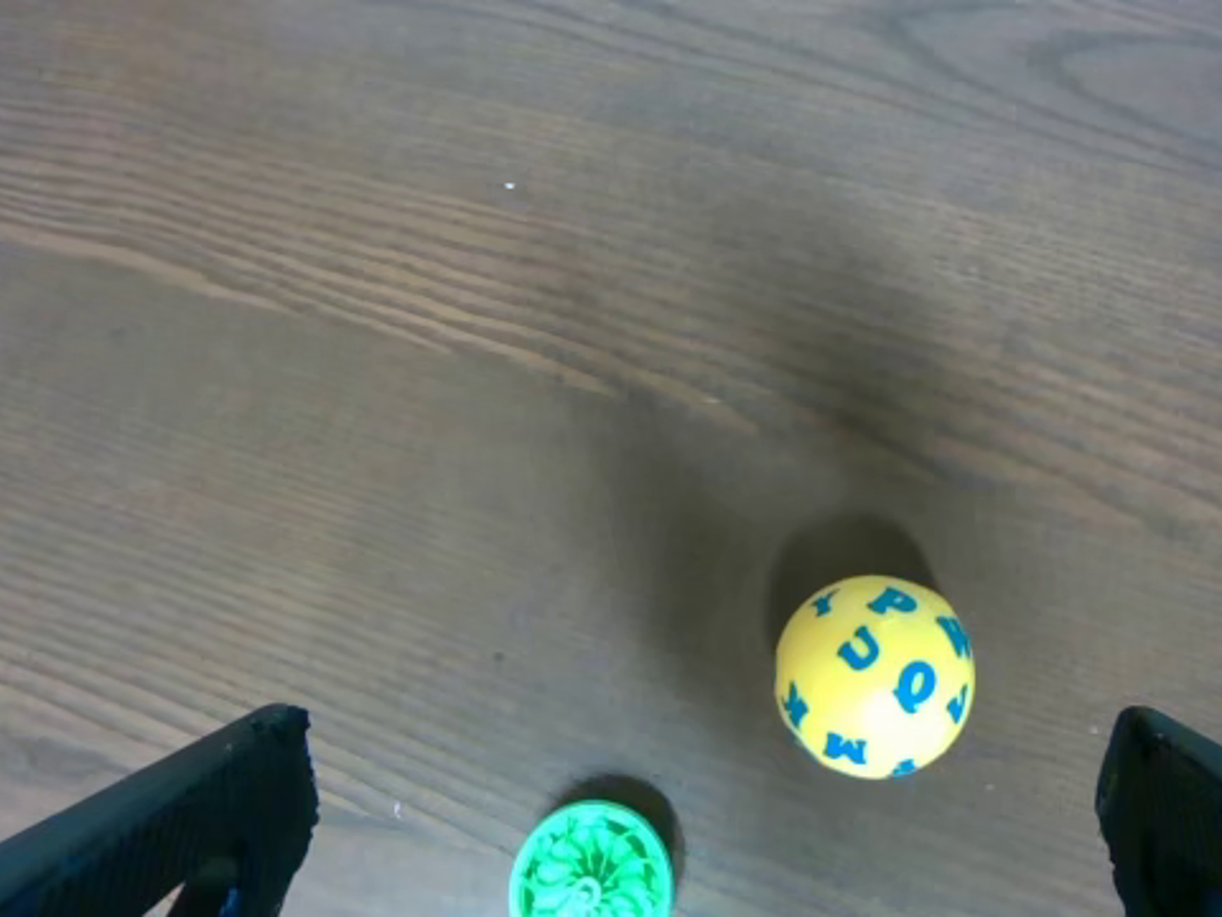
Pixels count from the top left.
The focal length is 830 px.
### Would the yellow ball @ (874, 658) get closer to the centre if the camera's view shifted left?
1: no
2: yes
1: no

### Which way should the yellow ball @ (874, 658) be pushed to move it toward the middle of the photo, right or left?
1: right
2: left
2: left

